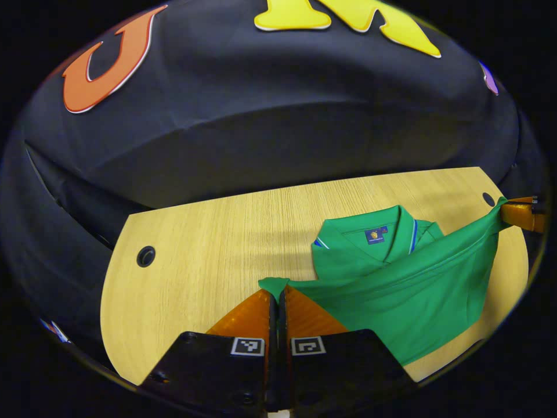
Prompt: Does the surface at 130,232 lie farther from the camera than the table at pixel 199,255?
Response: yes

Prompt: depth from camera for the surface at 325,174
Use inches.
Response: ~13.6 in

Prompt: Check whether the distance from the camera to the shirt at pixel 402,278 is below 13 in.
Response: yes

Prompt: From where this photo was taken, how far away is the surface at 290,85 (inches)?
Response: ~7.9 in

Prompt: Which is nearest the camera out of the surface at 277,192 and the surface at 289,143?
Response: the surface at 289,143

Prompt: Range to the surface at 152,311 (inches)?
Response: ~8.2 in

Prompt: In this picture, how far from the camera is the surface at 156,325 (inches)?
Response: ~7.5 in

